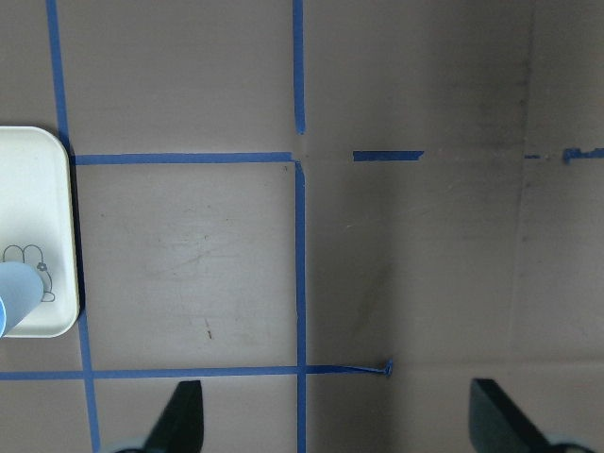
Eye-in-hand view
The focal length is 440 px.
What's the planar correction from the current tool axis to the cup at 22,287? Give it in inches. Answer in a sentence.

To line the gripper up with the cup at 22,287 in its own frame, it should move 11.4 inches left and 1.1 inches down.

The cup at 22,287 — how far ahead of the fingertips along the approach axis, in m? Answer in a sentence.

Moving straight along its axis, the tool tip reaches the level of the cup at 22,287 after 0.268 metres.

